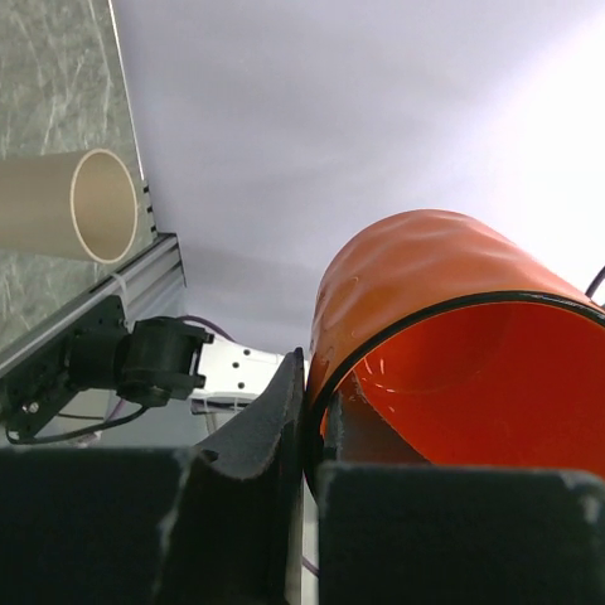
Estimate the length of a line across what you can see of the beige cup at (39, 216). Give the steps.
Physical span ≈ 7.1 cm
Endpoints: (39, 156), (39, 253)
Apparent span = 253 - 156 = 97 px
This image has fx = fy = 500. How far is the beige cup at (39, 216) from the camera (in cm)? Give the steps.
Depth = focal length · physical span / apparent span = 500 · 7.1 / 97 = 36.6 cm
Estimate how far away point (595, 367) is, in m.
0.140
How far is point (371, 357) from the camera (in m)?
0.187
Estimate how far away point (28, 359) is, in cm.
46.7
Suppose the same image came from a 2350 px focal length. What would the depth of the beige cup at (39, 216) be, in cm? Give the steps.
Depth = focal length · physical span / apparent span = 2350 · 7.1 / 97 = 172.0 cm
